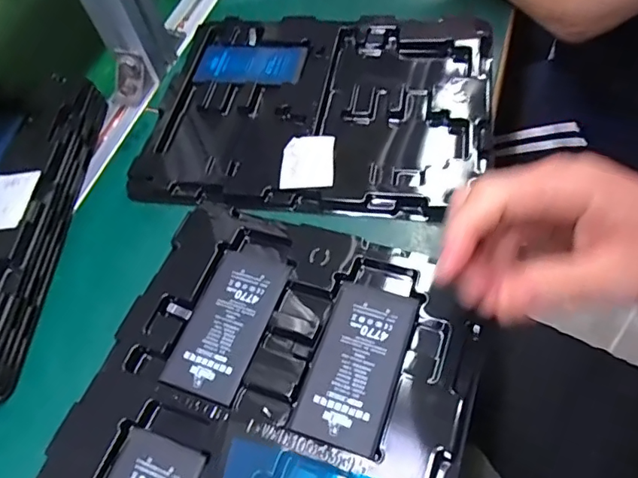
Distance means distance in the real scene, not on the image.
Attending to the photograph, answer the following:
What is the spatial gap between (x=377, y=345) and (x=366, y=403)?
3.5 cm

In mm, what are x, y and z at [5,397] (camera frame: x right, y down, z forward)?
(-203, 102, 336)

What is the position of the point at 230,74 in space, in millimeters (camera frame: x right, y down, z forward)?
(-79, -147, 465)

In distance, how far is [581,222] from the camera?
0.23 meters

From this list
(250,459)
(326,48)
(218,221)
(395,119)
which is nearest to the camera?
(250,459)

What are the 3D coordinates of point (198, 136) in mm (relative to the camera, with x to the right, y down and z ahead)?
(-98, -84, 425)

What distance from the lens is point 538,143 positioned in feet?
2.40

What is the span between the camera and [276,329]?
32.5 centimetres

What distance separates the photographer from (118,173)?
1.372 feet

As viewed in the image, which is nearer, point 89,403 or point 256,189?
point 89,403

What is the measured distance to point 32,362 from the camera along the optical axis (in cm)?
35.0

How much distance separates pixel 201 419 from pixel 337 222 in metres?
0.16

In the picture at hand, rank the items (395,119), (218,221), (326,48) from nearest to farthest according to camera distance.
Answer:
(218,221), (395,119), (326,48)

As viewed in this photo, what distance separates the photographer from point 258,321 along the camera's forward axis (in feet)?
1.09

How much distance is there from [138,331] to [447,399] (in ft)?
0.64

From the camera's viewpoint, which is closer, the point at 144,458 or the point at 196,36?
the point at 144,458

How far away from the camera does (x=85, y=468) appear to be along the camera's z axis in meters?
0.29

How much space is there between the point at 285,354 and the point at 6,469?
186mm

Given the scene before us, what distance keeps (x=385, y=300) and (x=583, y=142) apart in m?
0.52

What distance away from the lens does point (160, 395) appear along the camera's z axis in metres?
0.31

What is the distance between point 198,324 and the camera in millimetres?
337

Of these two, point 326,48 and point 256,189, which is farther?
point 326,48

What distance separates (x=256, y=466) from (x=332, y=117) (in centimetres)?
27.1
